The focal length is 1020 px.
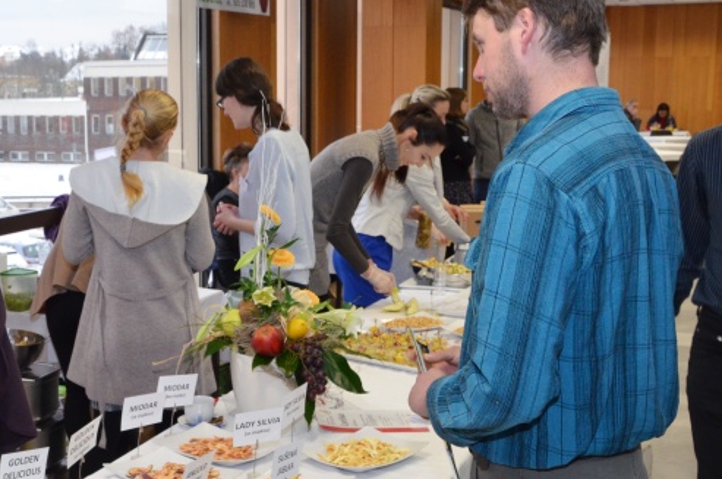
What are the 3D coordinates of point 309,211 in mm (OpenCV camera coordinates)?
(-176, -95, 3481)

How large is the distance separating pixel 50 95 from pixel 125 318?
2616 mm

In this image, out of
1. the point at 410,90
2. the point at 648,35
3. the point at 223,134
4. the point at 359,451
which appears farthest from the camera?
the point at 648,35

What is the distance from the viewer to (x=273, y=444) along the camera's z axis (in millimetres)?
2232

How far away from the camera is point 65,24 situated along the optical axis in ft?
16.9

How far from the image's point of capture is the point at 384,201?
14.0 feet

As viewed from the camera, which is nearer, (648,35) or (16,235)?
(16,235)

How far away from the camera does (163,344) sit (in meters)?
2.79

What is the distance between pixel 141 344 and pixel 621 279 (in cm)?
170

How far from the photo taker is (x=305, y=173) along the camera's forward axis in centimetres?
344

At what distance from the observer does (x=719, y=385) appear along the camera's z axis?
2445mm

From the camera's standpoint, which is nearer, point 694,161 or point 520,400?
point 520,400

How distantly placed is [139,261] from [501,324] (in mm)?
1642

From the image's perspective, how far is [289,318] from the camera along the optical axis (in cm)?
231

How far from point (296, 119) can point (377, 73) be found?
2.41 ft

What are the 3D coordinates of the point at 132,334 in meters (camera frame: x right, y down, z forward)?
(-0.63, 0.26, 2.77)

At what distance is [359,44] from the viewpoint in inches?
353

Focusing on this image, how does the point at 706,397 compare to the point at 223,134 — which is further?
the point at 223,134

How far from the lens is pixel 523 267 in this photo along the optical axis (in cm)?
132

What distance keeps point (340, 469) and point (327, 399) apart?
0.46 metres

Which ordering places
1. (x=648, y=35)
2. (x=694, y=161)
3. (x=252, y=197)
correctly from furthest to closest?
(x=648, y=35) → (x=252, y=197) → (x=694, y=161)

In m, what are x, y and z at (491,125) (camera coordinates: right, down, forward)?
(1.02, -0.89, 8.09)

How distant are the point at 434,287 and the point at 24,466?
2.54 m
